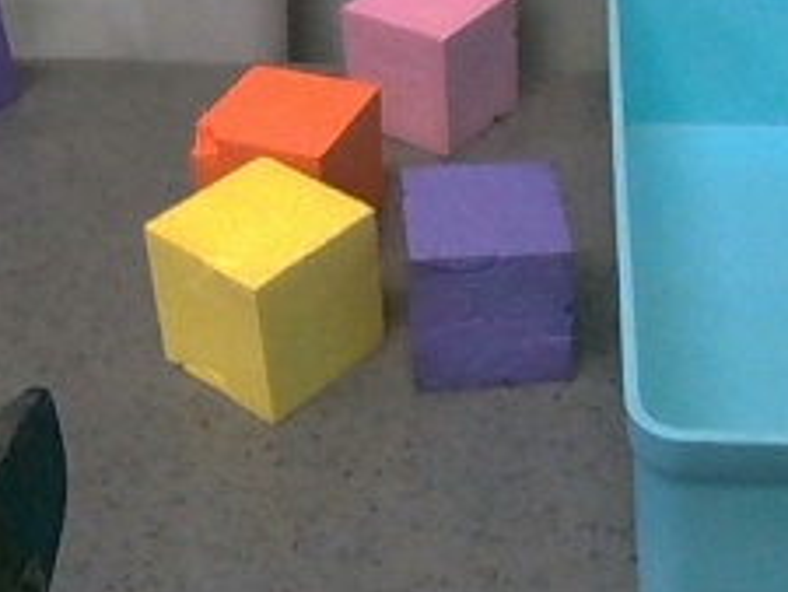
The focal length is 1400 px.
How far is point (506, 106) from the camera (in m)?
0.692
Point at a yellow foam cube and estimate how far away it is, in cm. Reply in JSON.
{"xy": [264, 257], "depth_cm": 47.5}
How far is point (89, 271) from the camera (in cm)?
57.4
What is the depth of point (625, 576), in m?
0.434
